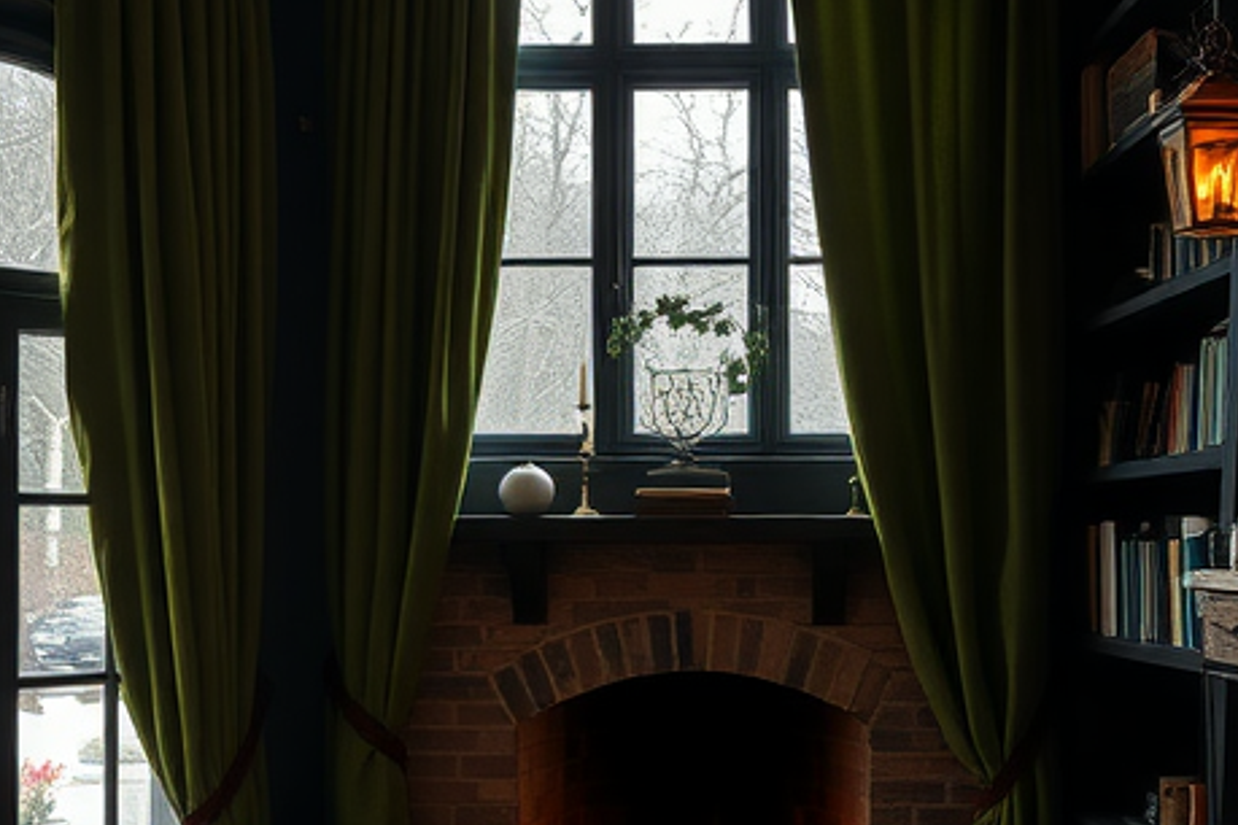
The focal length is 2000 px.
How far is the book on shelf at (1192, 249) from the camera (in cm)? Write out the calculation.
Edge pixels: (1147, 236), (1231, 251)
Real size ≈ 20.6 cm
Size in the image = √((1231 − 1147)² + (251 − 236)²) = 85 px
Distance = focal length × real size / size in the image = 2000 × 20.6 / 85 = 484.7 cm
